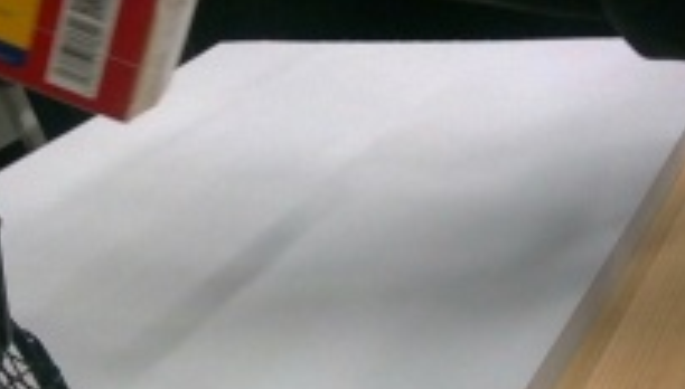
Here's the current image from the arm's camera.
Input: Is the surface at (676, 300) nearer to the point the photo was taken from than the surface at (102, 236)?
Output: Yes
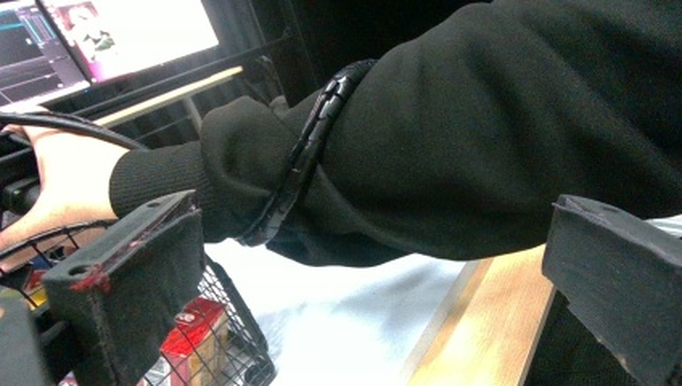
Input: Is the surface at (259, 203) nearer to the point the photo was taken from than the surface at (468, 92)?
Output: No
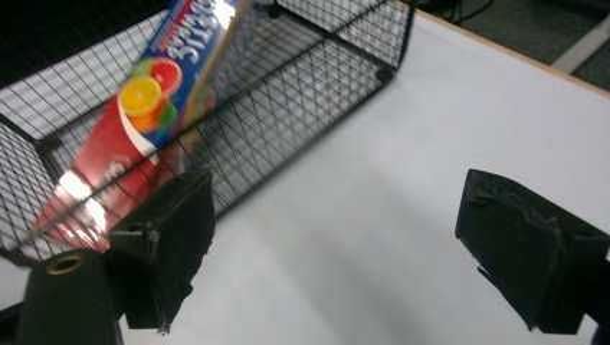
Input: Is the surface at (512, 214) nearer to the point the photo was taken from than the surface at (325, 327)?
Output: Yes
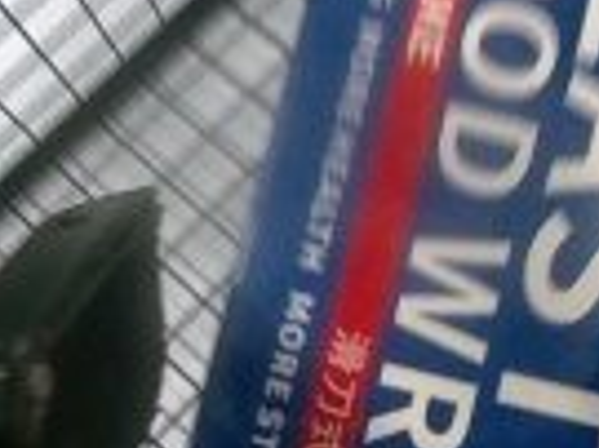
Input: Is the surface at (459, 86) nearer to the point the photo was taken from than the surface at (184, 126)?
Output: Yes
